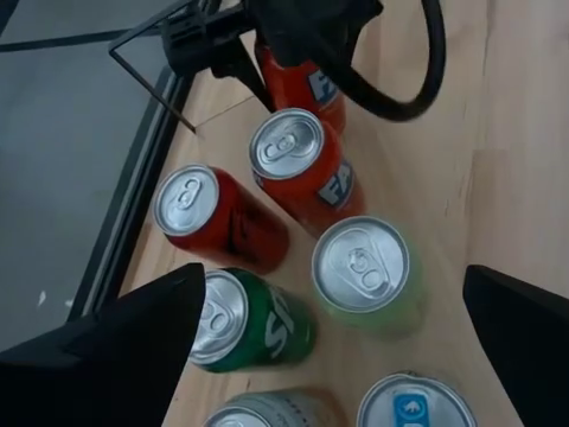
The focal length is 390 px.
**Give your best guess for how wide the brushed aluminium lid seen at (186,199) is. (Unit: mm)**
53 millimetres

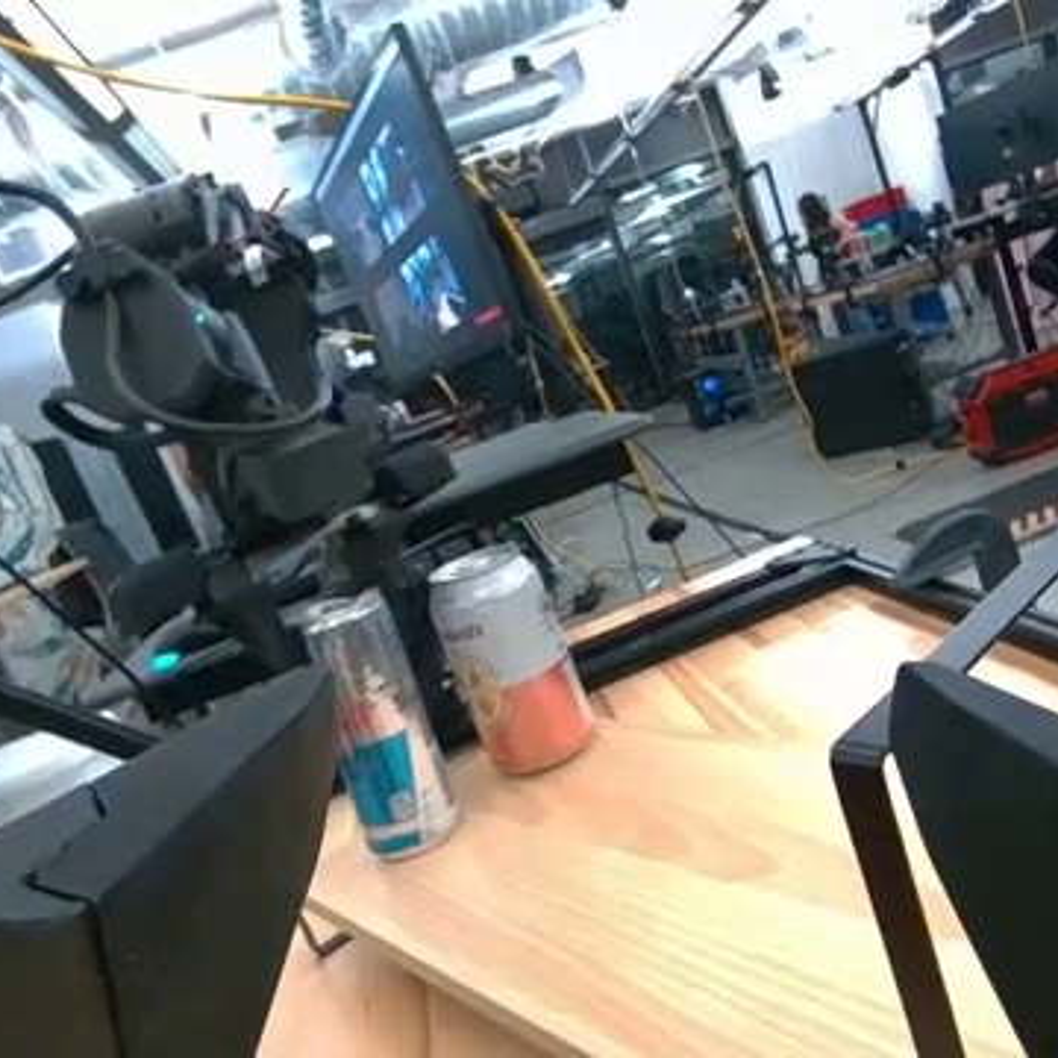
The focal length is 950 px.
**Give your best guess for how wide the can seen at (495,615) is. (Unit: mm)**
65 millimetres

